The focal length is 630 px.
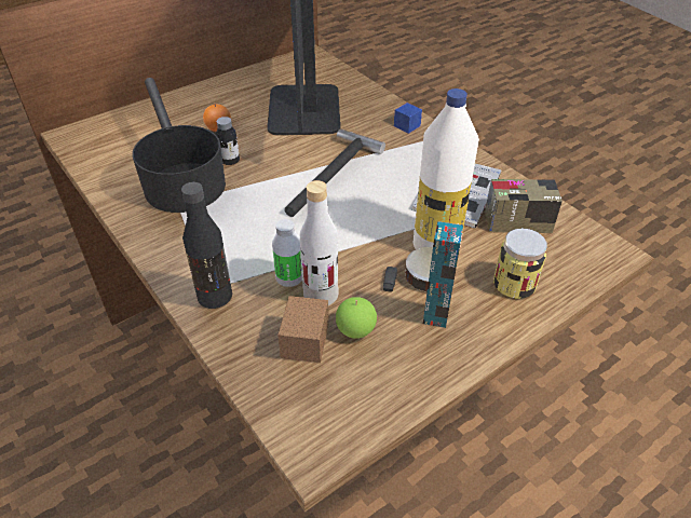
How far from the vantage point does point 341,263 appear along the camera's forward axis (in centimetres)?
113.2

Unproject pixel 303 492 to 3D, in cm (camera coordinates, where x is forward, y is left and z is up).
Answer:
(82.3, 5.5, -30.8)

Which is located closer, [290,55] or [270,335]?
[270,335]

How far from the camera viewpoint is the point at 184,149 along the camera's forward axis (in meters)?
1.322

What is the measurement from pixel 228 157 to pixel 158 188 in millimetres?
196

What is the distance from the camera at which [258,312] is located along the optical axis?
104.9 cm

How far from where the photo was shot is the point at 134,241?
1.176 meters

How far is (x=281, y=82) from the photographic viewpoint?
161.3 centimetres

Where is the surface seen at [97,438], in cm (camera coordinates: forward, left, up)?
(163.5, 64.8, -47.0)

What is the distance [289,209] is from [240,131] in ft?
1.116

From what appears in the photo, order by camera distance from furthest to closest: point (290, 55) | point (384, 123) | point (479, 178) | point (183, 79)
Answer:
point (290, 55)
point (183, 79)
point (384, 123)
point (479, 178)

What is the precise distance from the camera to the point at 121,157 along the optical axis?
137.4cm

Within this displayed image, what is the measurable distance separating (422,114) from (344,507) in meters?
0.961

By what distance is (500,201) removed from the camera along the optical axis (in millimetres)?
1140

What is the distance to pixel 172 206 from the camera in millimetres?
1222

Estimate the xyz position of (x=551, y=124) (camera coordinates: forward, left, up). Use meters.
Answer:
(2.727, -0.897, 0.586)

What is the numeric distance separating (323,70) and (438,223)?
0.883 meters

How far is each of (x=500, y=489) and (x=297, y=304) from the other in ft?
2.855

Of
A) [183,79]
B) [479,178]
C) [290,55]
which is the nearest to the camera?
[479,178]

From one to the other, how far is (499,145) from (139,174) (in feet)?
5.836

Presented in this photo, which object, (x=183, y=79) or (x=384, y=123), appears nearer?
(x=384, y=123)

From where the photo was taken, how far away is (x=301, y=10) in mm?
1318

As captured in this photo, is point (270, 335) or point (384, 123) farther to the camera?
point (384, 123)
